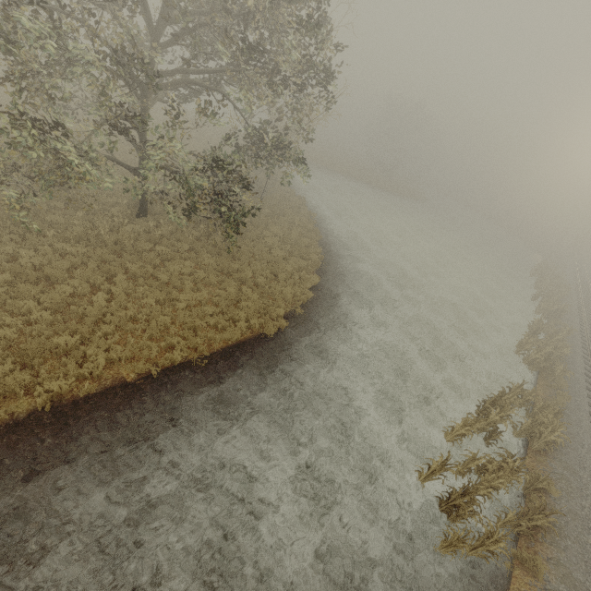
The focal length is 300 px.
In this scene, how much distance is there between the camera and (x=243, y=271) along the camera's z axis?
49.5 feet

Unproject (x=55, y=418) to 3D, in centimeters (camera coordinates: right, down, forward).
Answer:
(-615, 316, 759)

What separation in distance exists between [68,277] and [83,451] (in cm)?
682

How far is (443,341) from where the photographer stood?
17844mm

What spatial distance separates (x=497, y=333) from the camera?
21422 millimetres

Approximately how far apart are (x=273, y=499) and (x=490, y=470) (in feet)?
24.3

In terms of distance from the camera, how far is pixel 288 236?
20.0m

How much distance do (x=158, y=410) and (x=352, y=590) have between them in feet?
22.2

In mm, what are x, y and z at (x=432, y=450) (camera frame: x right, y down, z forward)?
(5246, 5917, 11305)

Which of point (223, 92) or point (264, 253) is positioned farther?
point (264, 253)

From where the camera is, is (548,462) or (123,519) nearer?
(123,519)

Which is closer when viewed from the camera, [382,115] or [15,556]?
[15,556]

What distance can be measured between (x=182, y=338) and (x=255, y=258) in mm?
7349

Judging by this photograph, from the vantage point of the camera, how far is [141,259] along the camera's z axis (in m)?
13.4

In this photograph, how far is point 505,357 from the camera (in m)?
19.1

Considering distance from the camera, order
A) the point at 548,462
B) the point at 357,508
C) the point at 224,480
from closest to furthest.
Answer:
the point at 224,480 → the point at 357,508 → the point at 548,462

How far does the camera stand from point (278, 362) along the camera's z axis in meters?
11.7

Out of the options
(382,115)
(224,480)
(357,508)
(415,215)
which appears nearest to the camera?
(224,480)

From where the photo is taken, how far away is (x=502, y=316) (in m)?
24.4
